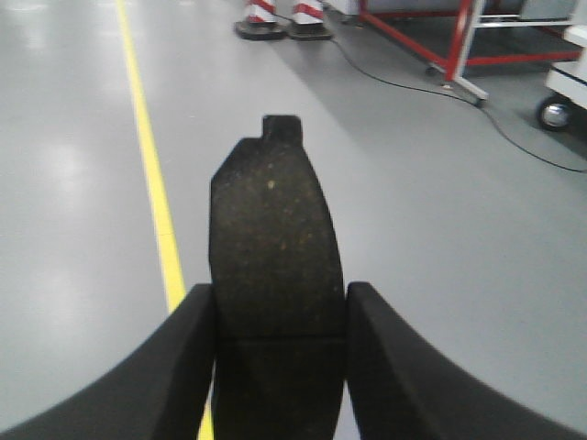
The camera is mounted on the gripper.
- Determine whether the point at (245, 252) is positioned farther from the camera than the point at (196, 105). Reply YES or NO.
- NO
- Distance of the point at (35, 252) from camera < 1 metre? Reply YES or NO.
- NO
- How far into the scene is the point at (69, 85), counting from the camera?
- About 2.61 metres
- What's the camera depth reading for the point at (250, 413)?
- About 0.12 metres
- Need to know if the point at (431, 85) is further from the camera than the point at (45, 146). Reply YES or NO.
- YES
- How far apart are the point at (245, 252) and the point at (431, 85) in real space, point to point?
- About 3.10 metres
